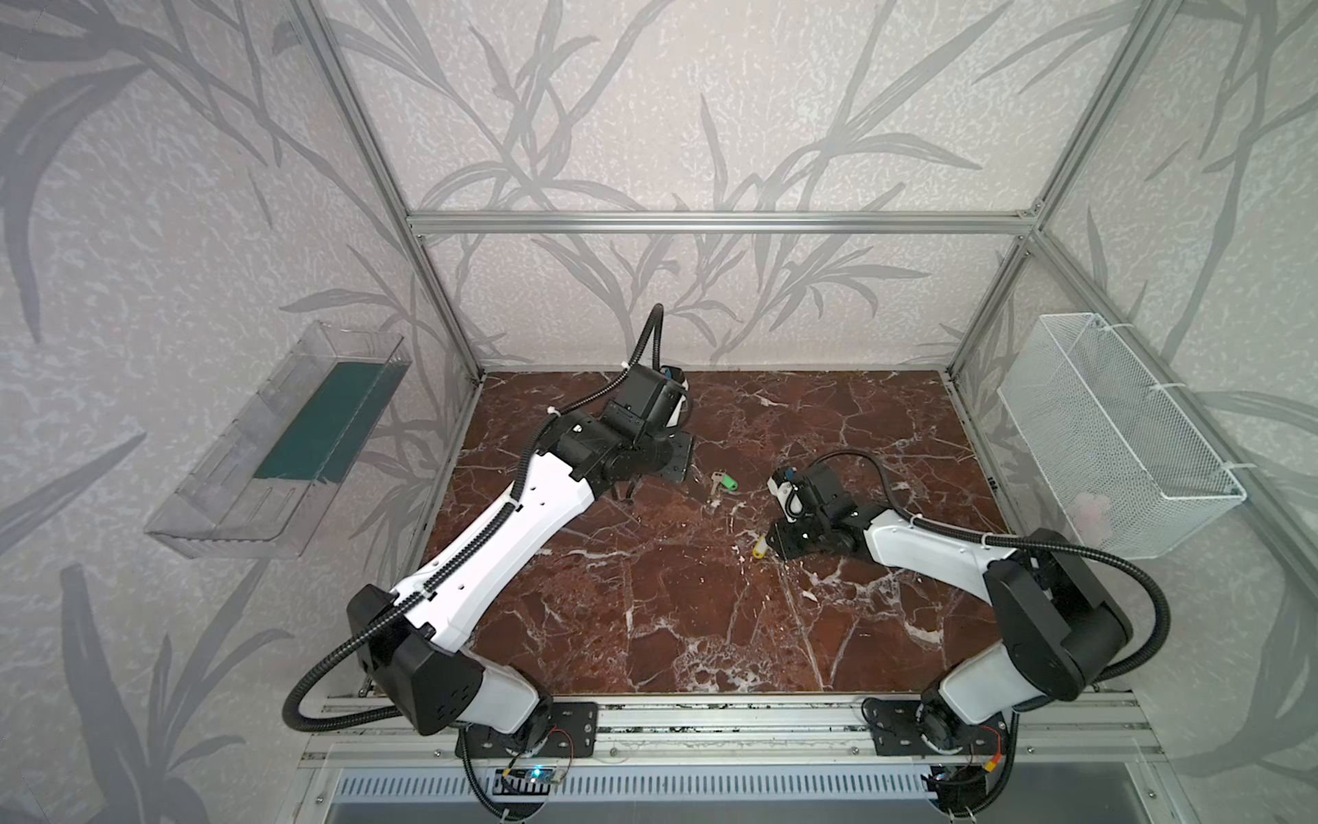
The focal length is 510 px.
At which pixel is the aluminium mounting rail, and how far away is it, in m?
(561, 726), 0.760 m
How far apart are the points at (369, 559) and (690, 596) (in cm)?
56.7
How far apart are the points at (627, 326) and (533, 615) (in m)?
0.651
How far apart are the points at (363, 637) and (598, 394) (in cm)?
29.9
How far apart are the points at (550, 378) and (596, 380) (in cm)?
11.6
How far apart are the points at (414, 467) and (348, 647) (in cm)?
71.9
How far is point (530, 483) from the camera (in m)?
0.473
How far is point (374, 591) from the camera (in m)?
0.419
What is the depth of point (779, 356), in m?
1.266
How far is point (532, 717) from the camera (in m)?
0.651
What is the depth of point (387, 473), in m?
0.941
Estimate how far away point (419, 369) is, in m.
1.055
